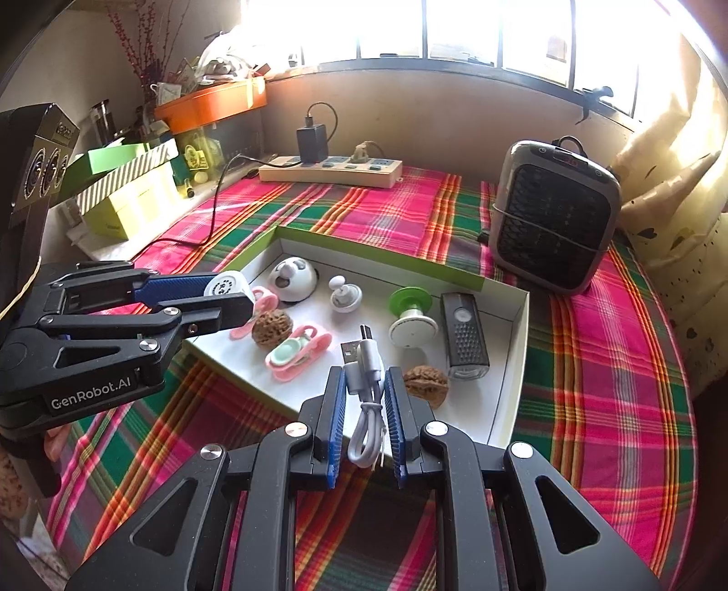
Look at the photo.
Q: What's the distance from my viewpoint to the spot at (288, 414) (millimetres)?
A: Close to 142 millimetres.
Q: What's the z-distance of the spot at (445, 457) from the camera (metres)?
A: The spot at (445, 457) sits about 0.065 metres away.
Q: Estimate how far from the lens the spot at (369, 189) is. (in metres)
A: Maybe 0.393 metres.
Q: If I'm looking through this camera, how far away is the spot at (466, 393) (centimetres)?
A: 16.9 centimetres from the camera.
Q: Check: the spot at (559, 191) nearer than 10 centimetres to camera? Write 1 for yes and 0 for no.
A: 0
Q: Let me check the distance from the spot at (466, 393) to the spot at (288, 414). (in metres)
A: Around 0.112 metres, point to point.
